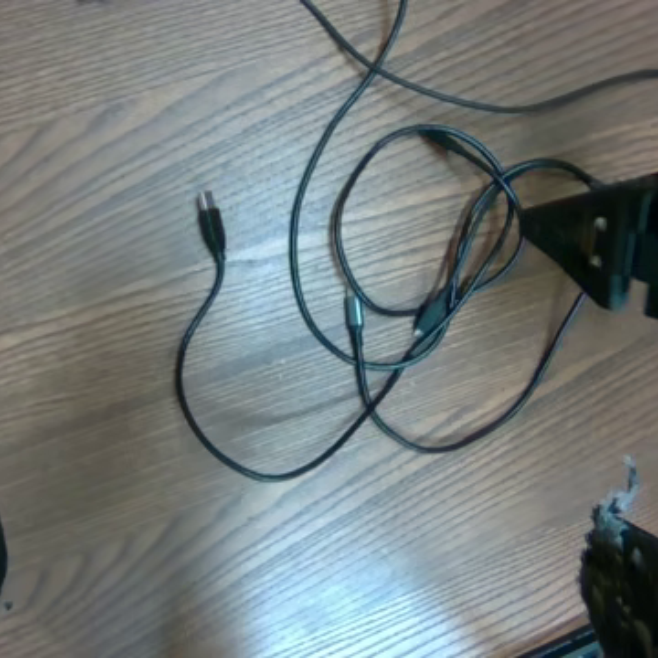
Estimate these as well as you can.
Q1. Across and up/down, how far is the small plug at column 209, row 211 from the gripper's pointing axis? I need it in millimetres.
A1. 64 millimetres to the left, 35 millimetres down

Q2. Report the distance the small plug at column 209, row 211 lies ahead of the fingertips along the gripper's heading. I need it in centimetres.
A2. around 33.3 centimetres

